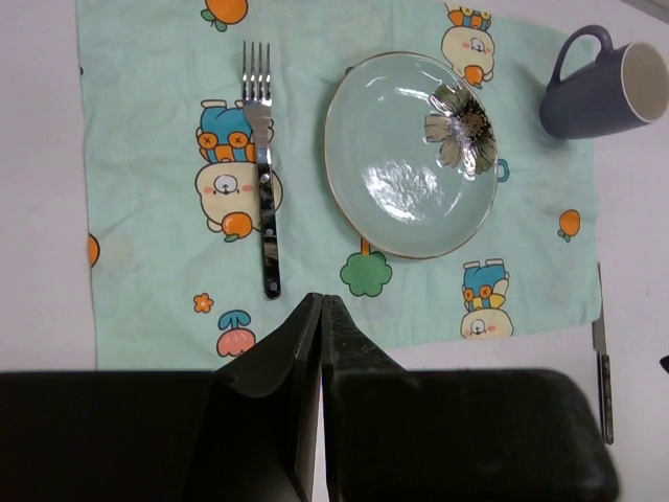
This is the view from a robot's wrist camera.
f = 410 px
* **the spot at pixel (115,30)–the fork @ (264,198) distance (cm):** 16.8
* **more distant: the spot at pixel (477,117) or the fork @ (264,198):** spot at pixel (477,117)
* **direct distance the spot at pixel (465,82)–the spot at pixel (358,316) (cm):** 26.4
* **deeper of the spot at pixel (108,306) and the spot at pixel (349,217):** spot at pixel (349,217)
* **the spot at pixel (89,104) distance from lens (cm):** 30.2
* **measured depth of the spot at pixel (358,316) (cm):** 38.6
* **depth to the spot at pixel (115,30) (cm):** 30.9
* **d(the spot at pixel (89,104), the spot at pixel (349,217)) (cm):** 22.1
